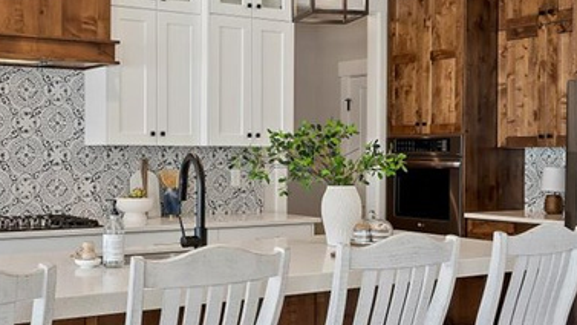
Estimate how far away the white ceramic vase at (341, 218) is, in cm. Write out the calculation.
Edge pixels: (338, 185), (338, 249)
True size ≈ 24.3 cm
Size in the image = 249 - 185 = 64 px
Focal length ≈ 870 px
Depth = focal length × true size / size in the image = 870 × 24.3 / 64 = 330.3 cm
